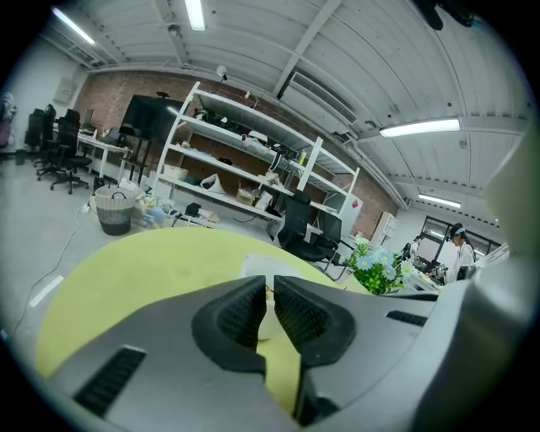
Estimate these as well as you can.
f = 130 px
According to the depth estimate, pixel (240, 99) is 2.03 m from the camera.
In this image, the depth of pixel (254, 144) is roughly 1.66 m.
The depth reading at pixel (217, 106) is 1.63 m.
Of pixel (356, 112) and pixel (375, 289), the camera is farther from pixel (356, 112).
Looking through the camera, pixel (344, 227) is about 2.66 m away.
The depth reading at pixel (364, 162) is 2.84 m.
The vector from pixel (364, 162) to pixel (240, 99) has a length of 3.35 m.
